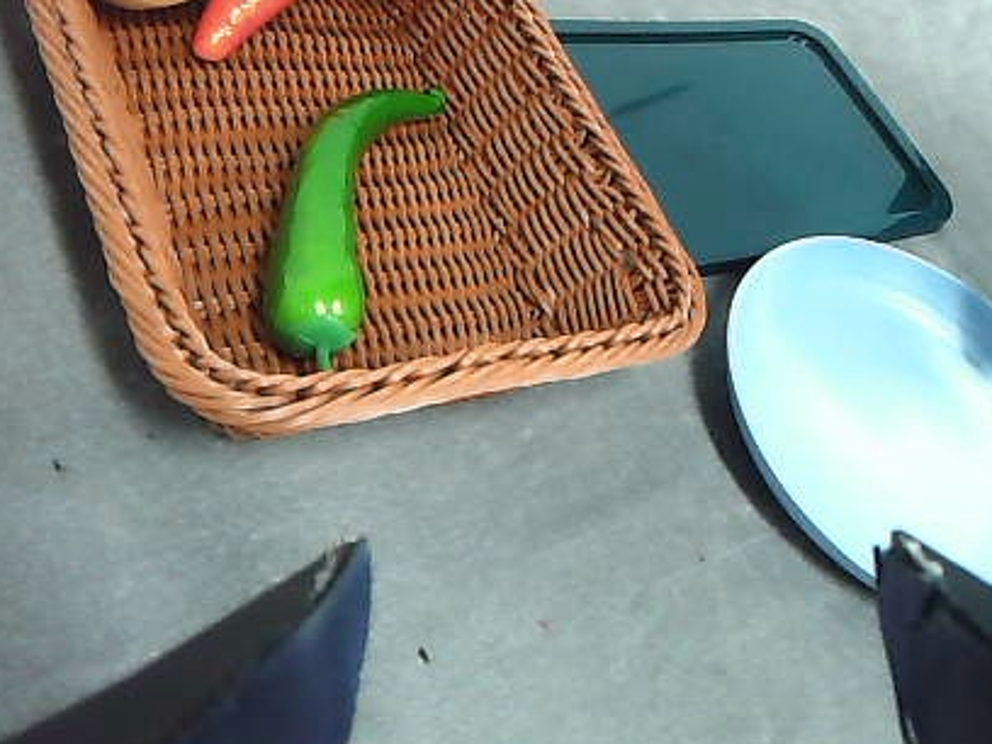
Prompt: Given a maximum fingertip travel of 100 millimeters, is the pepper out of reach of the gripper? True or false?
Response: true

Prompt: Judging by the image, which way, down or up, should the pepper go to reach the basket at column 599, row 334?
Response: down

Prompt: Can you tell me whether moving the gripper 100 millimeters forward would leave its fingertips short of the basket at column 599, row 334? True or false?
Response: true

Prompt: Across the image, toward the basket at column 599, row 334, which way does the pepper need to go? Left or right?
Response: right

